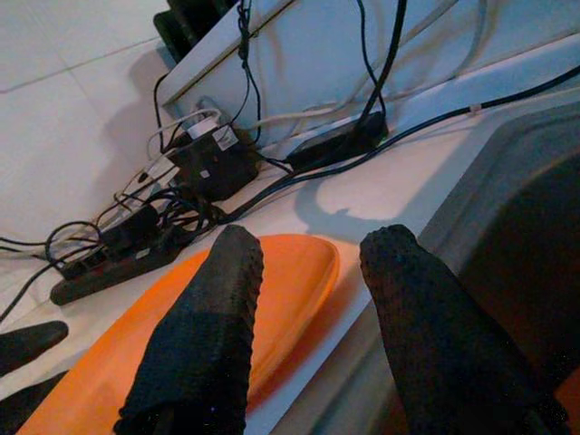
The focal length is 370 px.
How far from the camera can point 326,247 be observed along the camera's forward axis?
23.0 cm

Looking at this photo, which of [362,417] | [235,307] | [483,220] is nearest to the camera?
[235,307]

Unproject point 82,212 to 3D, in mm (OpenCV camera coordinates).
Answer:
(-402, -1, 699)

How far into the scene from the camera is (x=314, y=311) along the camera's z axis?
185 mm

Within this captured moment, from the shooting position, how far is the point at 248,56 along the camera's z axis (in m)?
0.545

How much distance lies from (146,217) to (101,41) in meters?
0.461

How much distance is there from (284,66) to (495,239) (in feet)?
1.292

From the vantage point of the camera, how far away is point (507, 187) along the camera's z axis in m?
0.235

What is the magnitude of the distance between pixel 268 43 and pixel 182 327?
511 millimetres

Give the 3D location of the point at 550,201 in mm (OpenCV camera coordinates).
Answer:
(170, -7, 229)

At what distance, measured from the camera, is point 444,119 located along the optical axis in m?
0.376

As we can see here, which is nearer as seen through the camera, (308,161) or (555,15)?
(555,15)

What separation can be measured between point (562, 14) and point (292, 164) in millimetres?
329

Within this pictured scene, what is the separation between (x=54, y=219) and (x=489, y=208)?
28.14 inches

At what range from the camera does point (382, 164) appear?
0.379 metres

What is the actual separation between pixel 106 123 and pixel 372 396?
0.754 metres

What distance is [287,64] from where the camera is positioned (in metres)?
0.503

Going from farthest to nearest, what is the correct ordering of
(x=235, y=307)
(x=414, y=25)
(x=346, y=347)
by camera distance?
(x=414, y=25) → (x=346, y=347) → (x=235, y=307)

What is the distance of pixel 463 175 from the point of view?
27.3 centimetres

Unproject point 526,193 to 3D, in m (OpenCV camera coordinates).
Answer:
(0.154, -0.012, 0.230)

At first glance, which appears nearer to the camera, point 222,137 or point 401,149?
point 401,149

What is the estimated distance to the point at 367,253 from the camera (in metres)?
0.102

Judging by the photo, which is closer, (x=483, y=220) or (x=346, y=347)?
(x=346, y=347)
